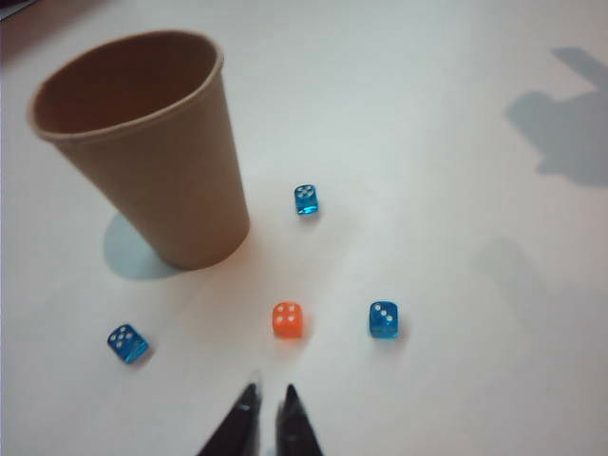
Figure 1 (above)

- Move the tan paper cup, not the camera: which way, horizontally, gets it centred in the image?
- Right.
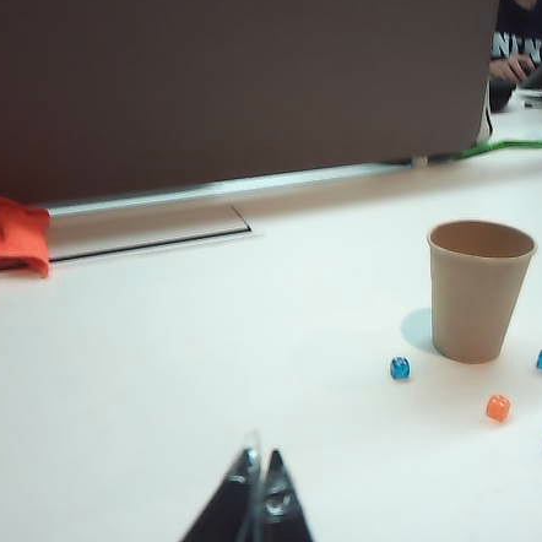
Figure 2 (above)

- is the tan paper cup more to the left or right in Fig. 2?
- Right.
